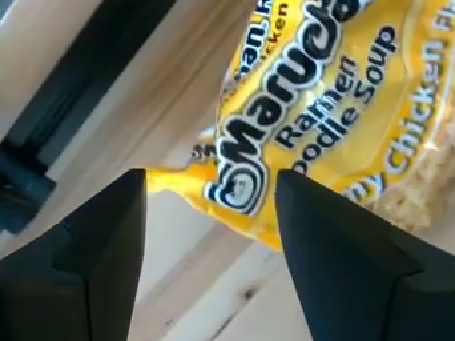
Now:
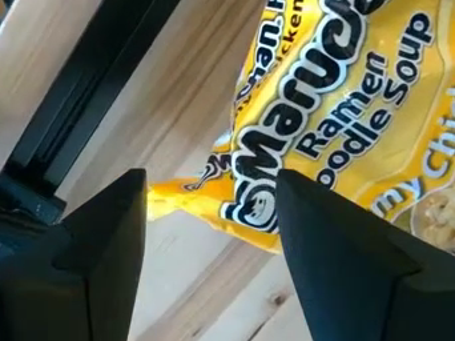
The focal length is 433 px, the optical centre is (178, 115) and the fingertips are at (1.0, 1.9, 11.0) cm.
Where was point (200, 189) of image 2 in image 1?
[186, 170]
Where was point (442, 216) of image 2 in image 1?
[400, 211]
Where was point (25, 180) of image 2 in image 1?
[19, 159]
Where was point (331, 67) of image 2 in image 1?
[310, 66]
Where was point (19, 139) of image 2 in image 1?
[14, 122]
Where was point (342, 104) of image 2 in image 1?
[317, 100]
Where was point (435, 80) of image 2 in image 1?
[398, 86]
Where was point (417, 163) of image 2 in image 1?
[380, 159]
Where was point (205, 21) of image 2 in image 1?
[195, 27]
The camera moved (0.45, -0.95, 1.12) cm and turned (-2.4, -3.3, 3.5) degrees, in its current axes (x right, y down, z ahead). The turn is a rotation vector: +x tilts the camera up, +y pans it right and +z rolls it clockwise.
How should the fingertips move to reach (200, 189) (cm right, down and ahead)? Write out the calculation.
In image 1: (186, 170)
Lens distortion: small
With the camera's turn undone = (186, 170) rotated by (2.4, 3.3, -3.5) degrees = (214, 150)
Disparity in y = 150 - 189 = -39 px
Pixels from centre = 150 - 115 = 35 px
Depth = (focal length * move down - pixels from centre * move ahead) / disparity = (433 * (-0.95) - 35 * 1.12) / (-39) = (-411.35 - 39.2) / (-39) = -450.55 / (-39) = 11.6 cm
Right of the camera = (x - centre x) * depth / focal length = (200 - 178) * 11.6 / 433 = 0.6 cm
Down from the camera = (y - centre y) * depth / focal length = (189 - 115) * 11.6 / 433 = 2.0 cm
From the fingertips = (right, down, depth) - fingertips = (0.6, 2.0, 11.6) - (1.0, 1.9, 11.0) = (-0.4, 0.1, 0.6) cm
Between the fingers? yes
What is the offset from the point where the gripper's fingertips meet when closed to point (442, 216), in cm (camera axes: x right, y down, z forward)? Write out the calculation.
In image 1: (400, 211)
Lens distortion: small
With the camera's turn undone = (400, 211) rotated by (2.4, 3.3, -3.5) degrees = (436, 180)
Disparity in y = 180 - 216 = -36 px
Pixels from centre = 180 - 115 = 65 px
Depth = (focal length * move down - pixels from centre * move ahead) / disparity = (433 * (-0.95) - 65 * 1.12) / (-36) = (-411.35 - 72.8) / (-36) = -484.15 / (-36) = 13.4 cm
Right of the camera = (x - centre x) * depth / focal length = (442 - 178) * 13.4 / 433 = 8.2 cm
Down from the camera = (y - centre y) * depth / focal length = (216 - 115) * 13.4 / 433 = 3.1 cm
From the fingertips = (right, down, depth) - fingertips = (8.2, 3.1, 13.4) - (1.0, 1.9, 11.0) = (7.2, 1.2, 2.4) cm
Between the fingers? no
